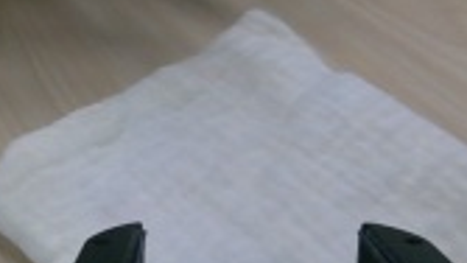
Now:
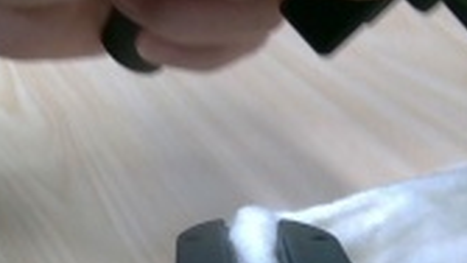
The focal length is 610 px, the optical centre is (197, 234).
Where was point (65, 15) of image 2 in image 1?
out of view
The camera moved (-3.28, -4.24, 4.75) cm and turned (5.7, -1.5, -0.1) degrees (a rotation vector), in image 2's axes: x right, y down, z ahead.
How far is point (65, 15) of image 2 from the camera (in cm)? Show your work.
In image 1: out of view, so can't triangulate
Depth ≈ 17.5 cm
